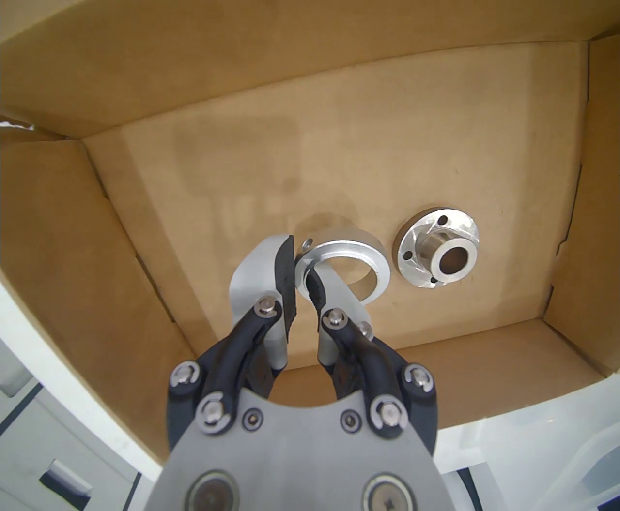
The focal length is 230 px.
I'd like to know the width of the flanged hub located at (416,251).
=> I'd estimate 2.2 inches.
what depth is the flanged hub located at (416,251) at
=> It's about 5.8 inches away.
